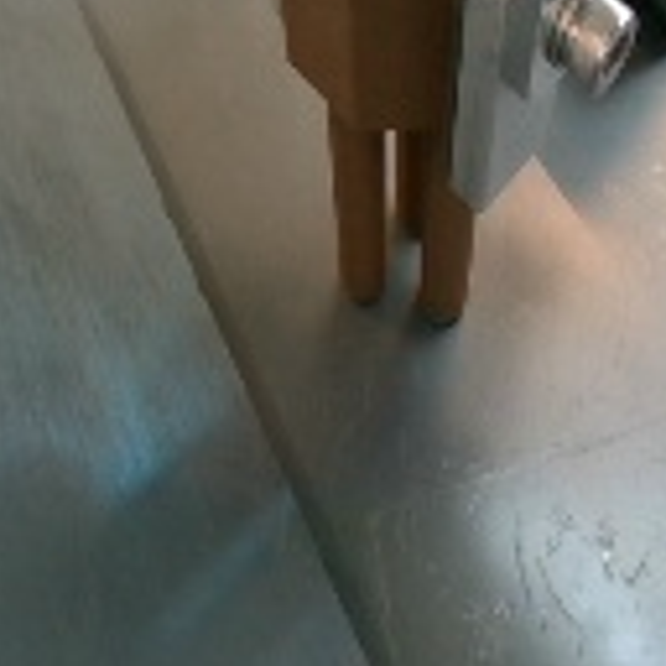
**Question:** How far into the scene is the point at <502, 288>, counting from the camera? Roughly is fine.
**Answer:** about 0.20 m

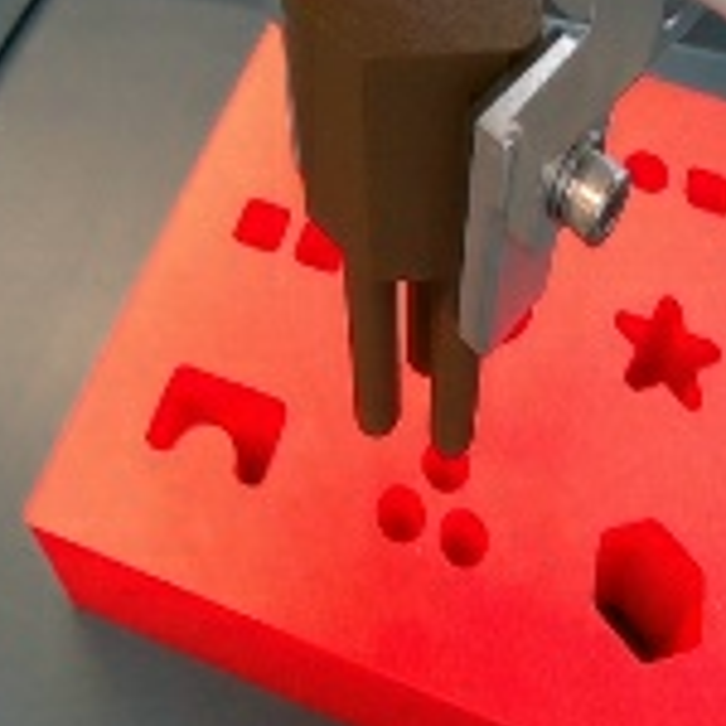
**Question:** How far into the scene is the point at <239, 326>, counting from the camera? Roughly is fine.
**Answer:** about 0.27 m

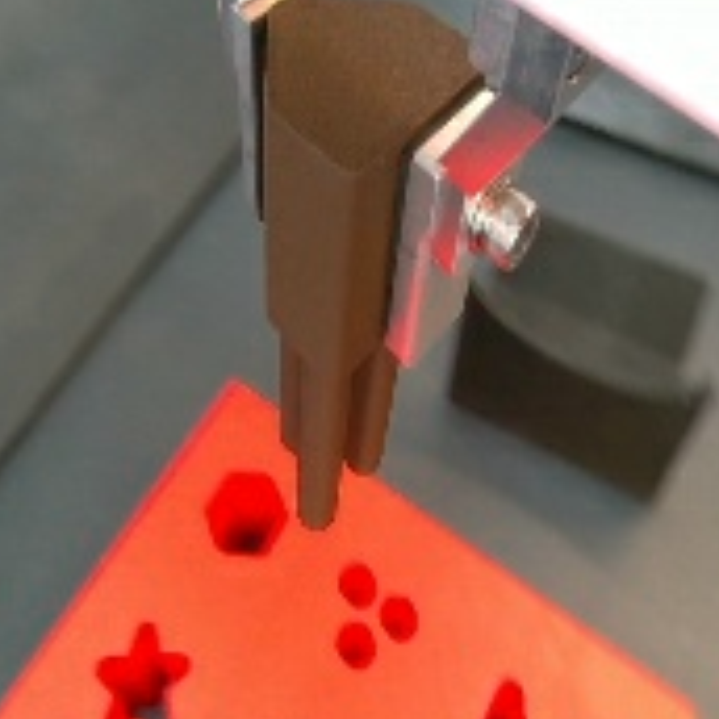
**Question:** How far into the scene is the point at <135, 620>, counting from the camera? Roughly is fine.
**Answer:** about 0.27 m

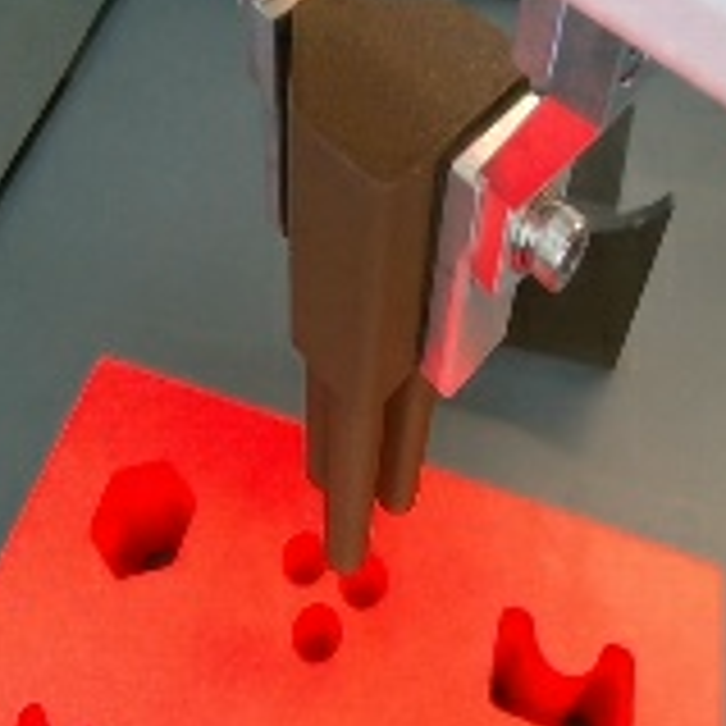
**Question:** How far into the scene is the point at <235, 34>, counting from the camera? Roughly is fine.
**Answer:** about 0.46 m

